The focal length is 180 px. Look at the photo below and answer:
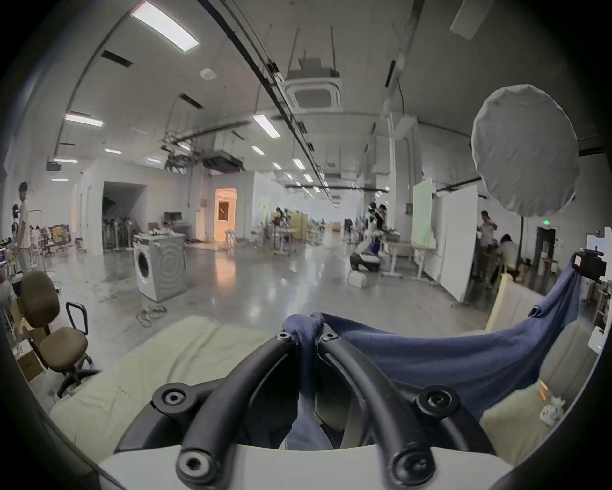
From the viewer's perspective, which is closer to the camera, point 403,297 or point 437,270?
point 403,297

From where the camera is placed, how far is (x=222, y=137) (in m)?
5.83

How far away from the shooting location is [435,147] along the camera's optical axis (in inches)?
202.11

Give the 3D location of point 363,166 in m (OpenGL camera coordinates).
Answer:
(2.461, 3.423, -7.112)

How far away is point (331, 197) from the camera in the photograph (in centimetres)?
726.6

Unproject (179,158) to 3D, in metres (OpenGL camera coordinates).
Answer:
(-4.887, 3.359, -5.338)

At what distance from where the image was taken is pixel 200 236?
6.60 metres

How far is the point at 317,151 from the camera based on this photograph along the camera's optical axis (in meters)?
7.44

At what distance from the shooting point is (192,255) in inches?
179.21

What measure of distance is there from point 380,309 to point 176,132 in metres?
8.67

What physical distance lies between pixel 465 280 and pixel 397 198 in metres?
3.89

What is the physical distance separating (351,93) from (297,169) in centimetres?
390.0

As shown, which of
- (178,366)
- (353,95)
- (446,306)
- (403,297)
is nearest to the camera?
(178,366)

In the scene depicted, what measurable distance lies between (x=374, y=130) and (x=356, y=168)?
191.0 cm

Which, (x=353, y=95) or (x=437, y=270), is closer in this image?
(x=437, y=270)

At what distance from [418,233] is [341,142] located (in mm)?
5656

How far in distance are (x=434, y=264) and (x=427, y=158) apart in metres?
4.66

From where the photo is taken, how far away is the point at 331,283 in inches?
125.29

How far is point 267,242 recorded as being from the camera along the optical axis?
21.386 ft

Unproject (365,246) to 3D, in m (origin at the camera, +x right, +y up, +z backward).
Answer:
(1.311, -0.008, -3.923)

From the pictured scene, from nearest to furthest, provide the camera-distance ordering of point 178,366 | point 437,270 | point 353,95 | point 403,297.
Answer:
point 178,366
point 403,297
point 437,270
point 353,95

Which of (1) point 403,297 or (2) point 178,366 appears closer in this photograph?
(2) point 178,366

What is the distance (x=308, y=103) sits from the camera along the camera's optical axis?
2.63 m
